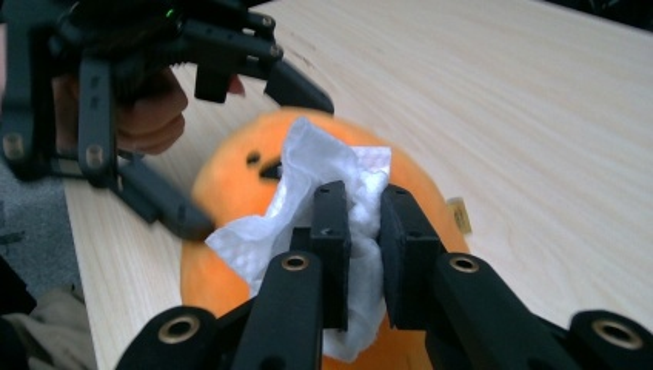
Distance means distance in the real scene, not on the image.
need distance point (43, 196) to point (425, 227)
Measured in 3D, the distance from point (43, 196) to point (425, 227) is 59.4 inches.

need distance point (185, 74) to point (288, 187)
Measured in 3D, the distance from point (185, 74) to point (288, 187) is 13.7 inches.

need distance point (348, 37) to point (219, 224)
Measured in 3D, the distance from point (348, 37) to point (219, 224) is 13.9 inches.

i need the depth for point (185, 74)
From where the picture was taken, point (185, 74) is about 15.1 inches away.

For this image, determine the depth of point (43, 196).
The camera sees point (43, 196) at a depth of 46.5 inches.

